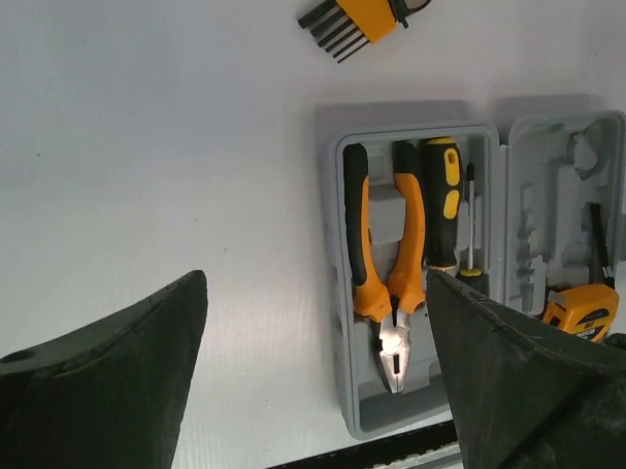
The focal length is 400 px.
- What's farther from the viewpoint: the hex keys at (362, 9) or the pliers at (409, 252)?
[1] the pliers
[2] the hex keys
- 1
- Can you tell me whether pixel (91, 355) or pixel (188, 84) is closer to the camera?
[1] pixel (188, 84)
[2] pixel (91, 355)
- 2
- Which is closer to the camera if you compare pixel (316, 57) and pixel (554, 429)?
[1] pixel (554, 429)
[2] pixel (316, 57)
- 1
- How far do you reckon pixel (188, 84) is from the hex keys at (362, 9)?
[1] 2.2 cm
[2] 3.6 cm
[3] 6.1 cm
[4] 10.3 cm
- 4
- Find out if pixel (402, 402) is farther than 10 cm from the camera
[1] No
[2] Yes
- 2
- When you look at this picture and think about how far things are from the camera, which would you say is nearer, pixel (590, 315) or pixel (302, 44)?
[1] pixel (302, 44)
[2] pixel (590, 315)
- 1
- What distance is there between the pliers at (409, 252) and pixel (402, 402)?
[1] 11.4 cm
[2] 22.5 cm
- 1
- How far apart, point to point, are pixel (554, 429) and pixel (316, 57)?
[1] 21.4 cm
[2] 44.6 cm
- 1
